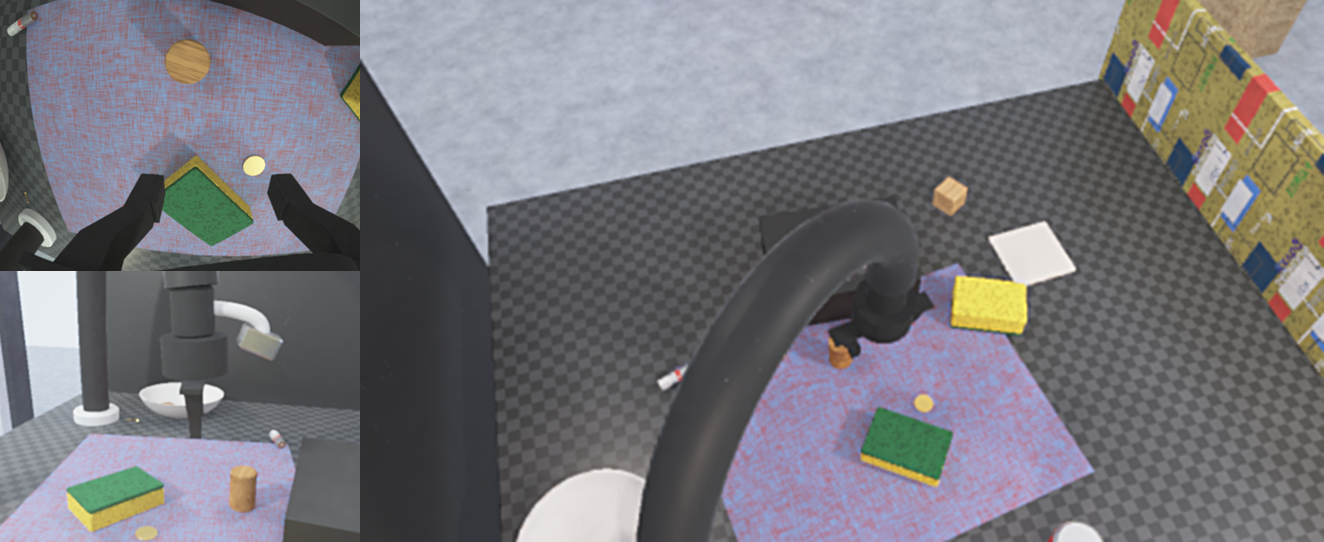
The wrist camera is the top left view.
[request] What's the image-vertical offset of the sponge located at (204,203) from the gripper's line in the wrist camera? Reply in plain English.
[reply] In the eye-in-hand camera, the up/down gap between the gripper's aim and the sponge located at (204,203) is 8.7 cm down.
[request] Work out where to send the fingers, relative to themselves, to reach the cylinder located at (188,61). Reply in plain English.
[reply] My fingers reach the cylinder located at (188,61) once I move 1.8 cm to the left, 5.3 cm up and 6.8 cm forward.
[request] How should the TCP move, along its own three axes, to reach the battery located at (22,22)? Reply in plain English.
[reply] To land the fingertips on the battery located at (22,22), translate the gripper 21.9 cm to the left, 12.0 cm up and 11.4 cm forward.
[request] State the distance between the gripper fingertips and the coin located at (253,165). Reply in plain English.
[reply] Measured from the fingertips, the coin located at (253,165) is 13.2 cm away.
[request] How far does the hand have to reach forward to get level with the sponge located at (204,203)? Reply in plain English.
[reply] Projected onto the approach axis, the distance from the fingertips to the sponge located at (204,203) comes to 8.0 cm.
